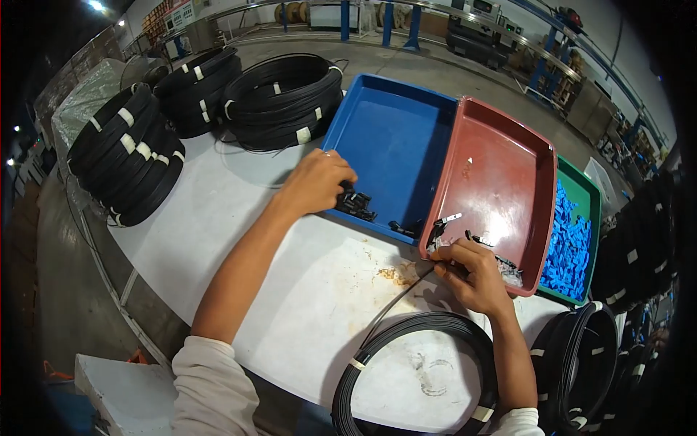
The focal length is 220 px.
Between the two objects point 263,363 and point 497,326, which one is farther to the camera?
point 263,363

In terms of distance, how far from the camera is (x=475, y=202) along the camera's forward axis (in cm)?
37.9

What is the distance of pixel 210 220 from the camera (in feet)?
1.31

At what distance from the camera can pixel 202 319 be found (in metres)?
0.23

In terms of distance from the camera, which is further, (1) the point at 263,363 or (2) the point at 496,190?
(2) the point at 496,190

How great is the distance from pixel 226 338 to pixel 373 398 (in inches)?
9.06

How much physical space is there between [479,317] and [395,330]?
169 mm

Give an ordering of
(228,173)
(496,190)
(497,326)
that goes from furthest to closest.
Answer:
(228,173), (496,190), (497,326)

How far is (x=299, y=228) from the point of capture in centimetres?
39.9

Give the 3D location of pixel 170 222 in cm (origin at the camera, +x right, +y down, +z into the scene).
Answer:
(-39.8, 0.4, 38.9)

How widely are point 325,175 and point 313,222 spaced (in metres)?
0.11

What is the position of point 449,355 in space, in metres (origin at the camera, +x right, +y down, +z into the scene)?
(0.169, 0.221, 0.289)

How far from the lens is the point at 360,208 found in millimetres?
406

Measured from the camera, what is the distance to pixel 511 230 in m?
0.36

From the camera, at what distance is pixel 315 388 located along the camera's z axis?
0.870ft

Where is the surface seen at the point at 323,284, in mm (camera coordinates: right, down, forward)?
(-37, 104, 352)

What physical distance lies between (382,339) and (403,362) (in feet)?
0.23

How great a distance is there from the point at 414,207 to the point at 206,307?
0.37m

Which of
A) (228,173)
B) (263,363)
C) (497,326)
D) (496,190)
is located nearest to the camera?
(497,326)

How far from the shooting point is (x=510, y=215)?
364 mm

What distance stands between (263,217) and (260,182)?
177 millimetres

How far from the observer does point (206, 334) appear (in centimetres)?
22.0

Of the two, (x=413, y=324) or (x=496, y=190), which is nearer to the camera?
(x=413, y=324)
